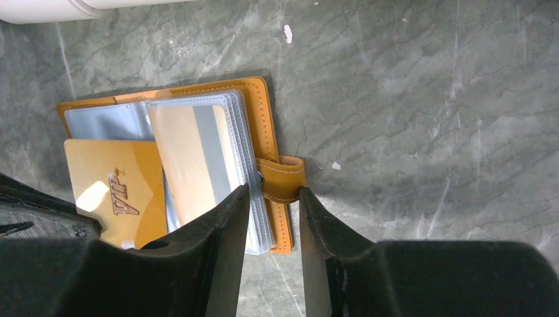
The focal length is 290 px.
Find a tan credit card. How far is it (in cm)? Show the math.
Position in the image: (115, 168)
Edge pixels: (74, 196), (162, 189)
Size in the image = sqrt((162 - 74)^2 + (196 - 189)^2) = 88 px
Actual size: about 5.6 cm
Distance from the camera = focal length * actual size / size in the image = 290 * 5.6 / 88 = 18.5 cm
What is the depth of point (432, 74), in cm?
11.8
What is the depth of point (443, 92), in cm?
11.9
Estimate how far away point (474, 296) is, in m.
0.03
